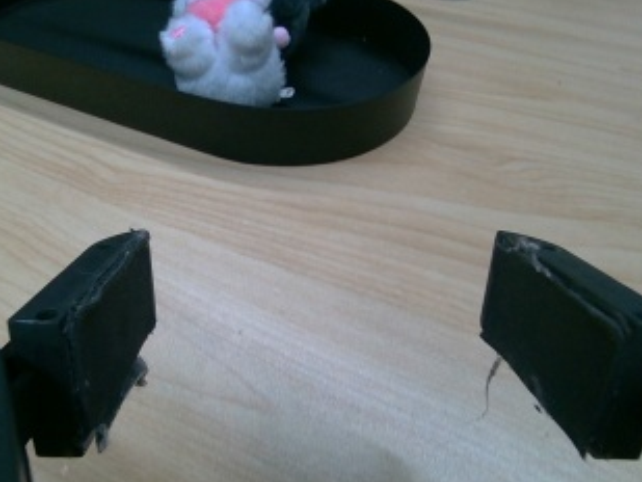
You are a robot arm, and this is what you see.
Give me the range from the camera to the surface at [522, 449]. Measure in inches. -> ~5.1 in
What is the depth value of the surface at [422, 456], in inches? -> ~5.0 in
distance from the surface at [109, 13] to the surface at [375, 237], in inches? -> ~10.3 in
